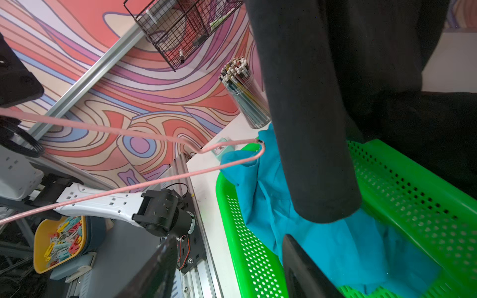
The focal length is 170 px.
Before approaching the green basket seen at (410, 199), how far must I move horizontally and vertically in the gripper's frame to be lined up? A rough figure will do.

right: 23 centimeters, down: 6 centimeters

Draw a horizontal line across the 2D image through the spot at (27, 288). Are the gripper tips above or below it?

above

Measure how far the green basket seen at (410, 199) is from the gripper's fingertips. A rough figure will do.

26 centimeters

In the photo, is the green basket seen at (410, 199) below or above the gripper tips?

above

